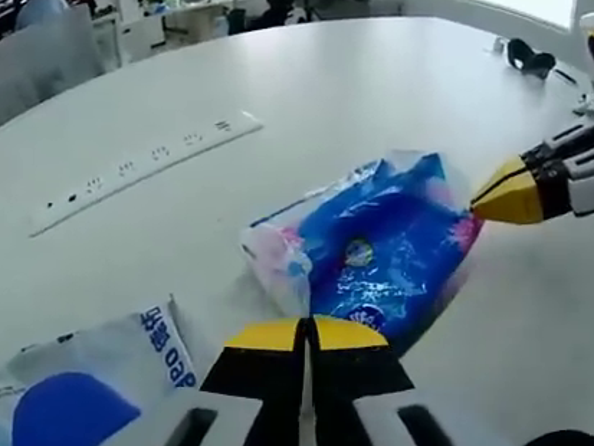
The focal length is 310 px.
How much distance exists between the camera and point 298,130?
0.335 metres

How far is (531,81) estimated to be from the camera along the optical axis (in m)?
0.533

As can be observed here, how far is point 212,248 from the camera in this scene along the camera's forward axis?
21.8 cm

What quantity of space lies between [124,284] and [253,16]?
8.556 ft

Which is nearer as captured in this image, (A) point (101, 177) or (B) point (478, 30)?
(A) point (101, 177)

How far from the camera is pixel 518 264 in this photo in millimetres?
191

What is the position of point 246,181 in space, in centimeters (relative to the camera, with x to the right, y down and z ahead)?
(-4.5, -3.7, 27.1)

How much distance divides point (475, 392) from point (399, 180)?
13.9 centimetres

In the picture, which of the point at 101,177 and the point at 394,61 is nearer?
the point at 101,177

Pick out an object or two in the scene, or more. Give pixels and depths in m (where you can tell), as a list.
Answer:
- blue circle (65,410)
- blue bag (374,245): 0.165 m
- white tabletop (281,110): 0.377 m

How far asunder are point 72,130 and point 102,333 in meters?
0.407

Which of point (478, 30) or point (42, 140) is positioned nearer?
point (42, 140)

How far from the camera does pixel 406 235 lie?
0.169 metres

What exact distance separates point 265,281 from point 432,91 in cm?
42.8

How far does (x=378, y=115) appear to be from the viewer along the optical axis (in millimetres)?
359

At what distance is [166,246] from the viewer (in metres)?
0.218

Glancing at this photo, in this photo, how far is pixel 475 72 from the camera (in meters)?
0.527

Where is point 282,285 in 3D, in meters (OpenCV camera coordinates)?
(-0.007, 0.032, 0.152)
